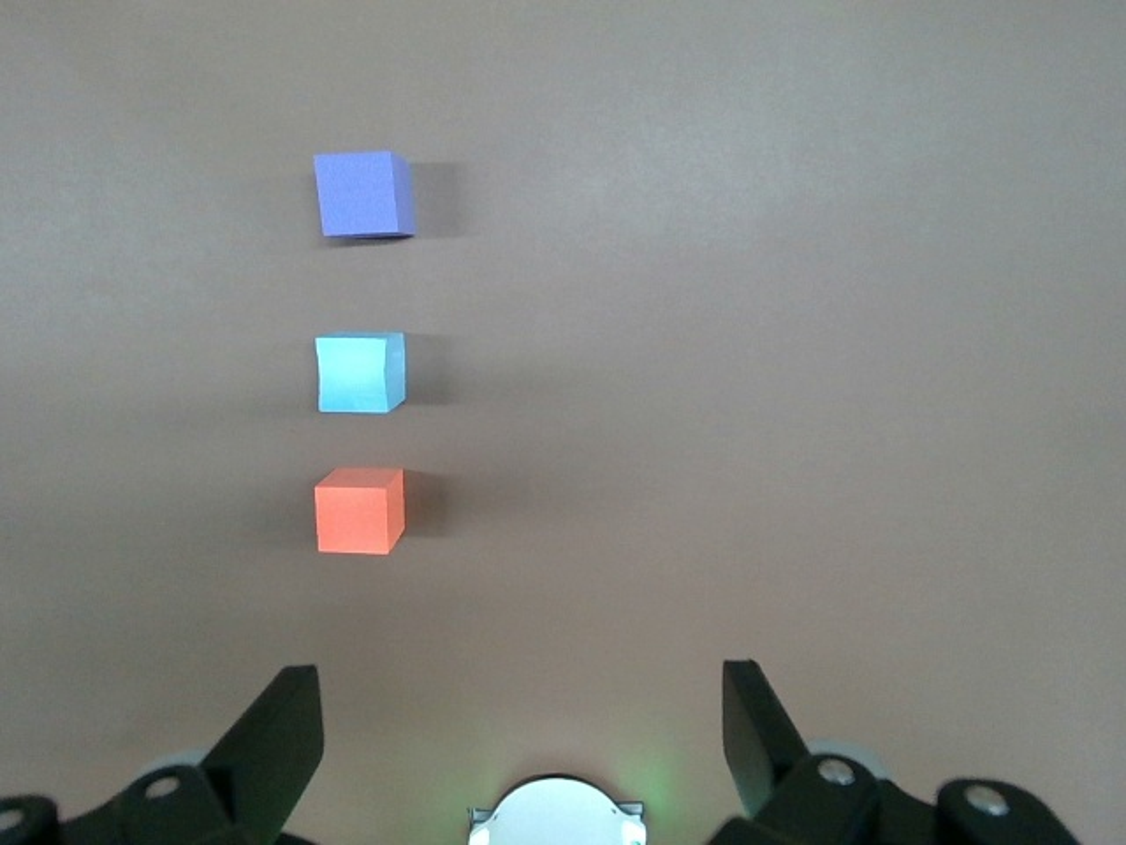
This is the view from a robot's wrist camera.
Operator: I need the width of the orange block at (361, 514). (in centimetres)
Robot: roughly 7.5 cm
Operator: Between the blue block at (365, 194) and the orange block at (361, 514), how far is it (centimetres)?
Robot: roughly 26.2 cm
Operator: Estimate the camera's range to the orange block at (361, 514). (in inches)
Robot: Looks like 22.9 in.
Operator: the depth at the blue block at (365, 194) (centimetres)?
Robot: Approximately 52.0 cm.
